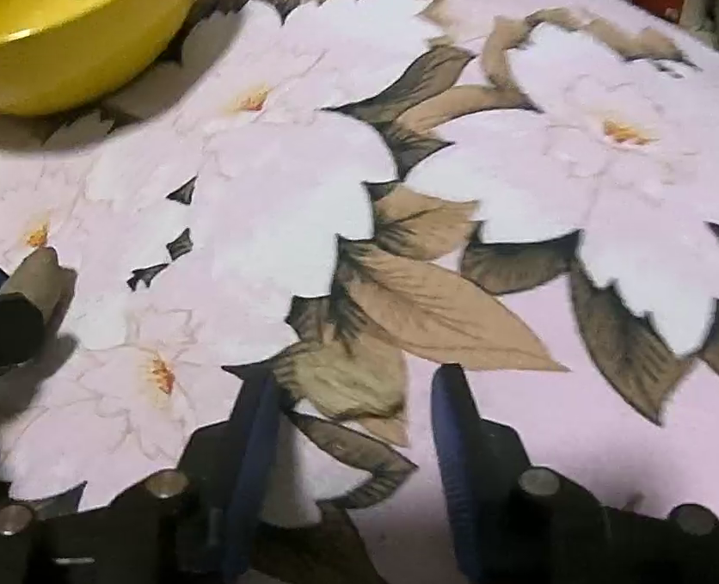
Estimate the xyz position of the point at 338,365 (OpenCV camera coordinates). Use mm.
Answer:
(-5, 18, 131)

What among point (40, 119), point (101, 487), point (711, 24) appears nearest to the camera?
point (101, 487)

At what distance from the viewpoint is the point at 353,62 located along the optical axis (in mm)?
168

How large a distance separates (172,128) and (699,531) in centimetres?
19.0

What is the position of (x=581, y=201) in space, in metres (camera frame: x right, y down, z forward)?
(0.060, -0.024, 0.132)

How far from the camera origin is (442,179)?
0.14m

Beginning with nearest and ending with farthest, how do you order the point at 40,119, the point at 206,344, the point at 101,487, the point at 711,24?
1. the point at 101,487
2. the point at 206,344
3. the point at 40,119
4. the point at 711,24

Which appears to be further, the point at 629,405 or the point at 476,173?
the point at 476,173

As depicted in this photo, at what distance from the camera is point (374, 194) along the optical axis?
0.482 feet

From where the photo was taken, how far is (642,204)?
12.8cm

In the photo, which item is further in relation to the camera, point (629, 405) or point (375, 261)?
point (375, 261)

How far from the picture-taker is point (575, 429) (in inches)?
4.44

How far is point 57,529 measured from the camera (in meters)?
0.07

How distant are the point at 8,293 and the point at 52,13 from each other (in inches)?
6.92

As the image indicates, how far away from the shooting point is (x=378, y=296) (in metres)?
0.14

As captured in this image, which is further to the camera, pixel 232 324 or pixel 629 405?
pixel 232 324

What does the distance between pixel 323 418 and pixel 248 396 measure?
2.3cm

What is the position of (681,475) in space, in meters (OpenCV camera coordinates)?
(0.074, 0.044, 0.101)

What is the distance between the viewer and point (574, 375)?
11.8 cm

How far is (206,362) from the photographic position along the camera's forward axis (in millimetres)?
133

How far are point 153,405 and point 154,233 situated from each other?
0.06 m

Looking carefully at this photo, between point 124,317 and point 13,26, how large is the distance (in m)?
0.18

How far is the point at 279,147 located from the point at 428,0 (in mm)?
80
